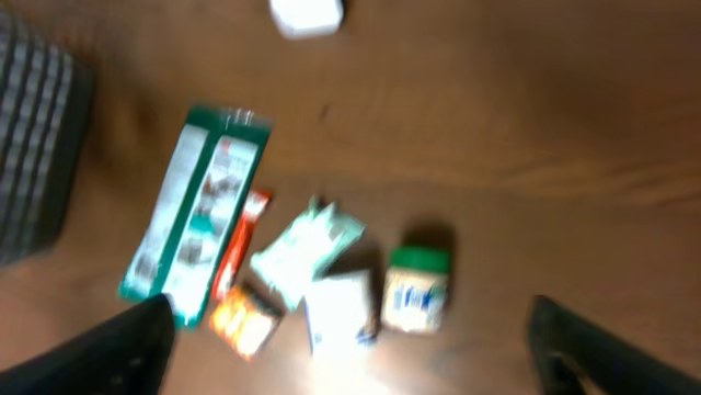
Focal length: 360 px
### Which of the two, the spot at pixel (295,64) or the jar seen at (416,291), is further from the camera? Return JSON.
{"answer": "spot at pixel (295,64)"}

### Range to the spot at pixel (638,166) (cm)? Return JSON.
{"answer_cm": 39.2}

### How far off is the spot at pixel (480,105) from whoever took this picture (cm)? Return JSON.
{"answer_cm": 44.3}

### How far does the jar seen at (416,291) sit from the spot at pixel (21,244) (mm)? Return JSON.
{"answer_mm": 568}

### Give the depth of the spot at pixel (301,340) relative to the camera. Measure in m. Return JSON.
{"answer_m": 0.453}

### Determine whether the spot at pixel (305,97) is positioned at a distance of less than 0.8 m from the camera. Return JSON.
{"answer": true}

